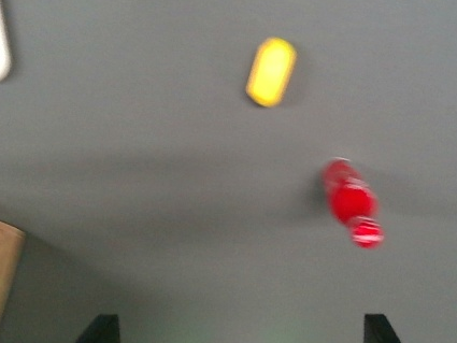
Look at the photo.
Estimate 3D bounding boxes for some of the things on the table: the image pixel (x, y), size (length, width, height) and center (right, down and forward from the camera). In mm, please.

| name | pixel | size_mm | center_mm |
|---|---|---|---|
| red bottle | [352, 201] | [43, 43, 184] | [142, 24, 487] |

